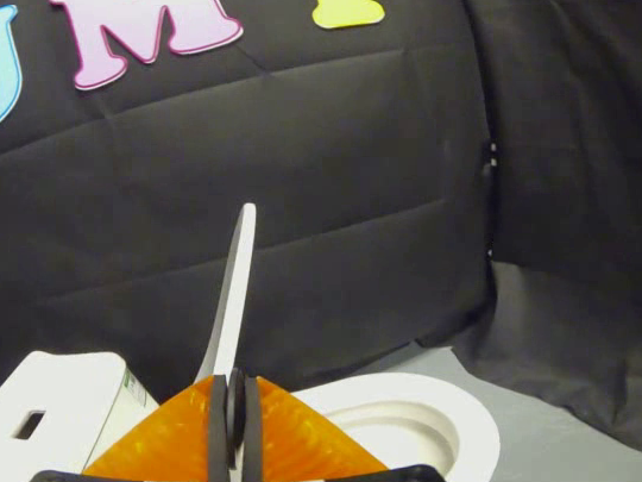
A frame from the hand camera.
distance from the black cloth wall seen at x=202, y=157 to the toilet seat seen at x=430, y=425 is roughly twenty-five inches
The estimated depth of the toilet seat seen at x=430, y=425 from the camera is nineteen inches.
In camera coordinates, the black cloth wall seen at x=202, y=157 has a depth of twenty-seven inches.
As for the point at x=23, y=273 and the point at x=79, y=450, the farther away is the point at x=23, y=273.
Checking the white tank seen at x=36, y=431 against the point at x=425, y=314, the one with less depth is the white tank seen at x=36, y=431.
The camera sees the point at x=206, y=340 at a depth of thirty-three inches.
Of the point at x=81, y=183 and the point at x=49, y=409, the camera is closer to the point at x=49, y=409.
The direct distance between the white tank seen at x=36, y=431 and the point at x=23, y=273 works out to twenty-one inches.
